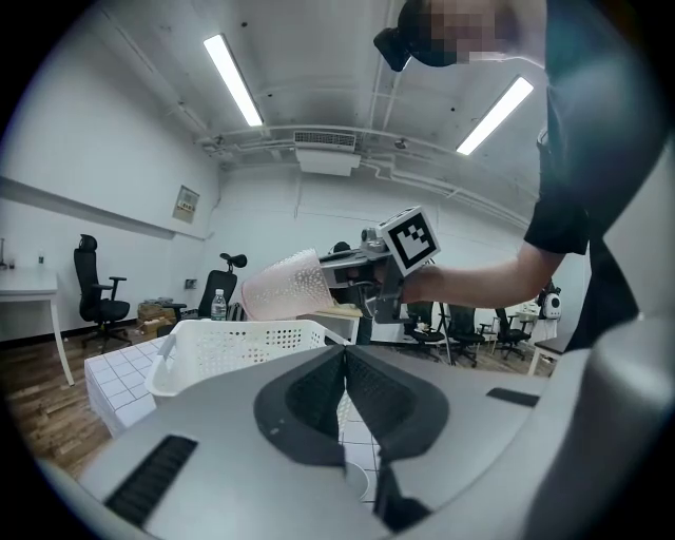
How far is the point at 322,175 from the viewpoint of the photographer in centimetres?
270.7

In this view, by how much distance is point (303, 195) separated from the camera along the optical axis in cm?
269.0

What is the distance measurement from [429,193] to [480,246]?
5.015 feet

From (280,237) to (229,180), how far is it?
1.82 metres

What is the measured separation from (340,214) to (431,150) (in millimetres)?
2003

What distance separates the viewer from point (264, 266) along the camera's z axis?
2.62m

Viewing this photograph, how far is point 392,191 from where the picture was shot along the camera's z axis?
8.898 feet

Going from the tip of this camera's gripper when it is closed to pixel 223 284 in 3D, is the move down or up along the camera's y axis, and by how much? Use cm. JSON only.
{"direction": "down", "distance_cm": 8.3}

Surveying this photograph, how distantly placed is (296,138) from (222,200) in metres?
2.03

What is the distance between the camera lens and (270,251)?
2638 millimetres

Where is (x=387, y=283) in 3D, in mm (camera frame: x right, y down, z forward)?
(57, 17, 189)

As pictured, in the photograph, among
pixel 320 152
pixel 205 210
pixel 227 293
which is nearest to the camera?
pixel 227 293

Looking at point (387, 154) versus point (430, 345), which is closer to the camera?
point (387, 154)

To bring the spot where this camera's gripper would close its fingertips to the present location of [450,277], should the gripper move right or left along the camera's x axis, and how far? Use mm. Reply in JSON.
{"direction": "right", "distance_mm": 157}

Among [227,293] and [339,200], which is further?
[339,200]

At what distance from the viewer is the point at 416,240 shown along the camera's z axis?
17.9 centimetres

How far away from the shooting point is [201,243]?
250.7 cm

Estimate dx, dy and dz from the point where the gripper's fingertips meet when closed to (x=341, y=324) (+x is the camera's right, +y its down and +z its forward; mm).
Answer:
(2, 879, 2506)

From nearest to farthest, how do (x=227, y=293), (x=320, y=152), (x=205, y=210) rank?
(x=227, y=293) < (x=320, y=152) < (x=205, y=210)

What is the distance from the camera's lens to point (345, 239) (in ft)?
8.76

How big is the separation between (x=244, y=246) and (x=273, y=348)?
2805 mm

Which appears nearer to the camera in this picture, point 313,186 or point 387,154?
point 387,154

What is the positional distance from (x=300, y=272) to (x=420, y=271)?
16.8cm

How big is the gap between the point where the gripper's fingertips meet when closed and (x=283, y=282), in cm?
9.1

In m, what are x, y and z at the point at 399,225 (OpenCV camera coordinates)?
(0.068, -0.051, 0.174)

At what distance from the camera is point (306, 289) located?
158 mm

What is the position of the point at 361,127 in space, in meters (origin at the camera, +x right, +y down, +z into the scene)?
(0.329, -2.280, 2.029)
